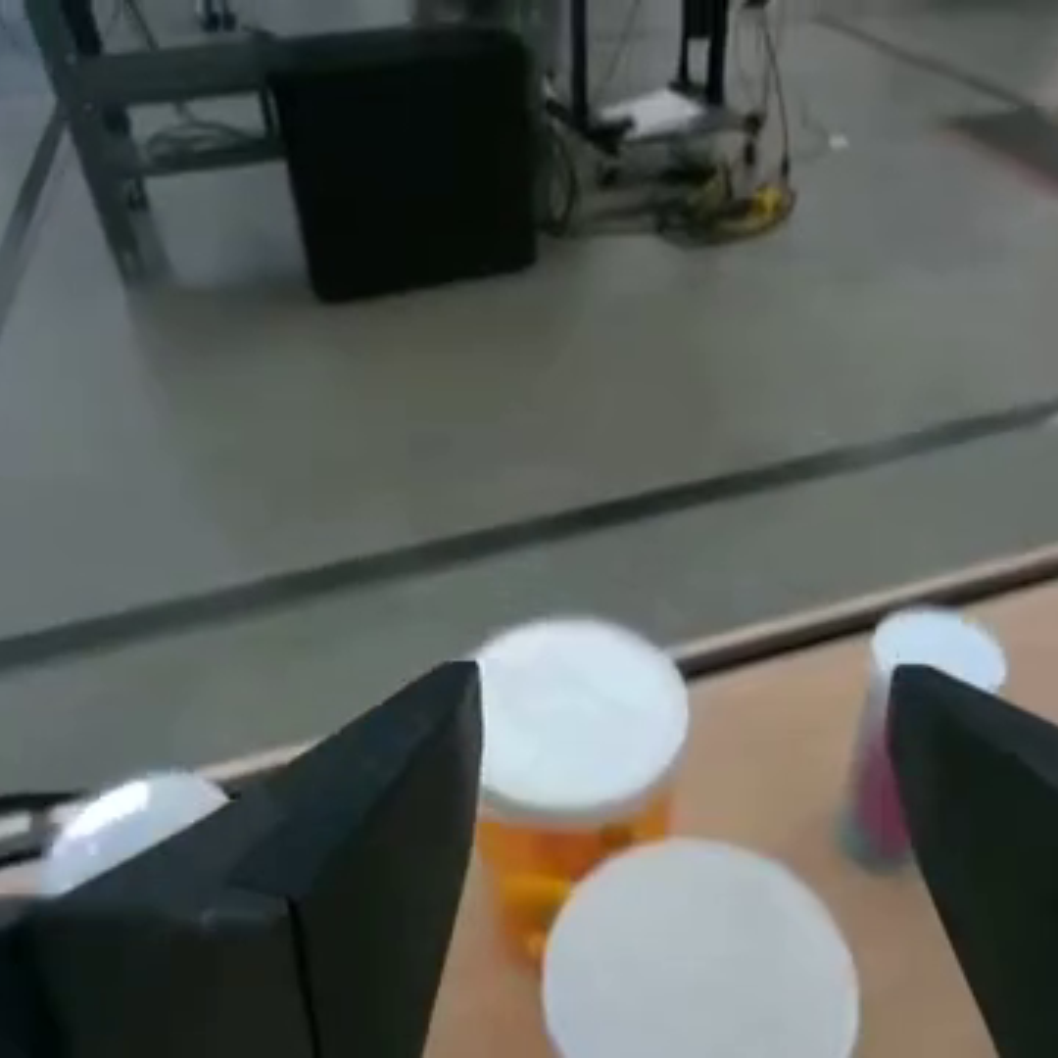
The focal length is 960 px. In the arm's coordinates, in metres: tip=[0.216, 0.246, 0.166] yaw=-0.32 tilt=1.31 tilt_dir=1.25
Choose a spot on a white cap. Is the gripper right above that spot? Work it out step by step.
White cap: at (695, 959)
Going straight down, the gripper lands at: (661, 952)
Error right in the image ≈ 0.004 m
Error up in the image ≈ -0.001 m
Image right, in the arm's axes = (cos(yaw), sin(yaw)) = (cos(-0.32), sin(-0.32)) = (0.949, -0.315)
Image up, in the arm's axes = (-sin(yaw), cos(yaw)) = (0.315, 0.949)
Move = error right × image right + error up × image up = 0.004 × (0.949, -0.315) + (-0.001) × (0.315, 0.949) = (0.003, -0.002) m
Target = tip + move = (0.216, 0.246) + (0.003, -0.002) = (0.219, 0.244) m
Distance to move = √(0.003² + (-0.002)²) = 0.004 m
Lined up (within 0.02 m)? 0.004 < 0.02, so yes
